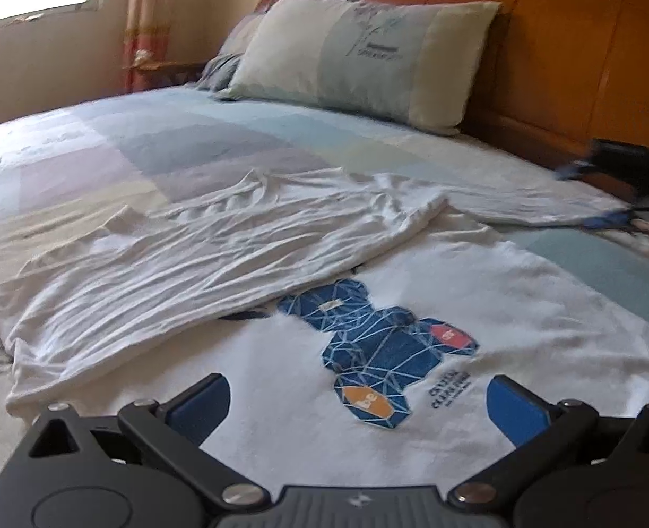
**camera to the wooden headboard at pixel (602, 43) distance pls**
Approx. 614 mm

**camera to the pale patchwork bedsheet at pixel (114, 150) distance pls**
Approx. 573 mm

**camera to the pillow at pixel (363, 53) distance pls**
Approx. 827 mm

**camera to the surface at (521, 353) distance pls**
Approx. 246 mm

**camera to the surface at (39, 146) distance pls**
Approx. 622 mm

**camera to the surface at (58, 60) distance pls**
Approx. 1653 mm

